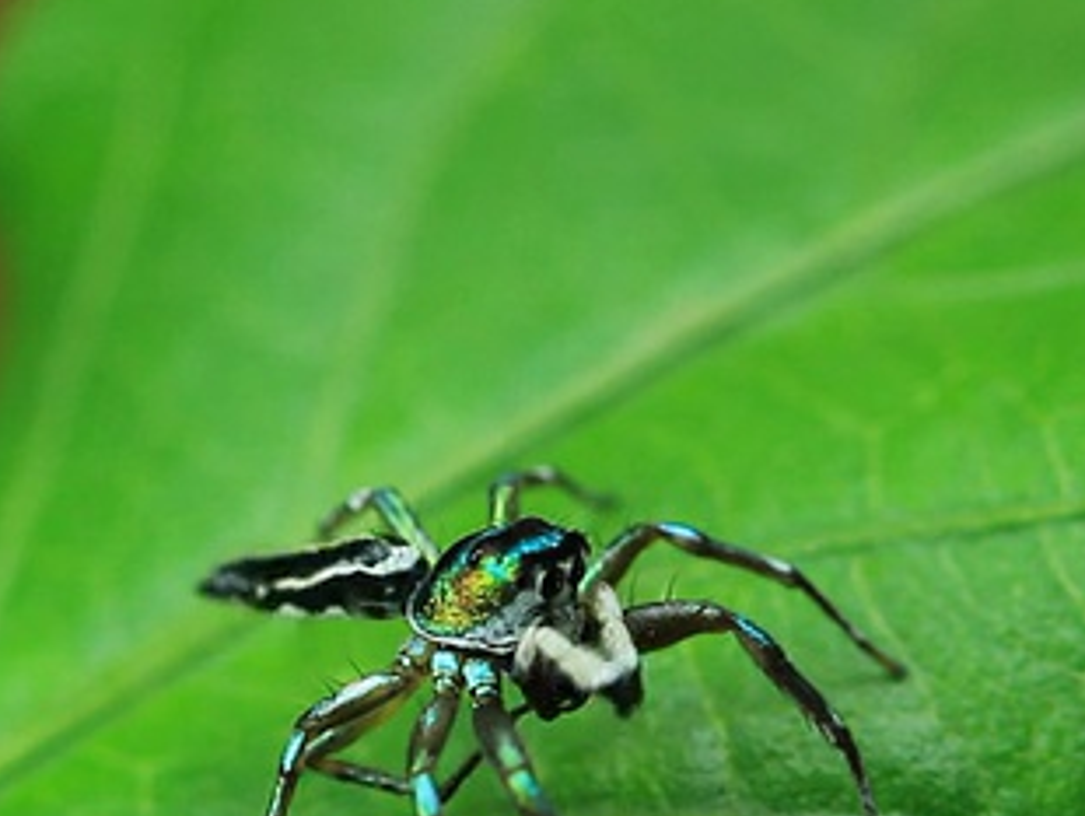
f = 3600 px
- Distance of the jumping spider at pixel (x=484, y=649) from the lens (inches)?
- 2.3 inches
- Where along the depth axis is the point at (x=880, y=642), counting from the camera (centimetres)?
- 5.1 centimetres
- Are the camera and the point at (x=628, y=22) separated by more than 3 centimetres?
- Yes
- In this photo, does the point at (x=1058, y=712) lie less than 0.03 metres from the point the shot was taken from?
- No
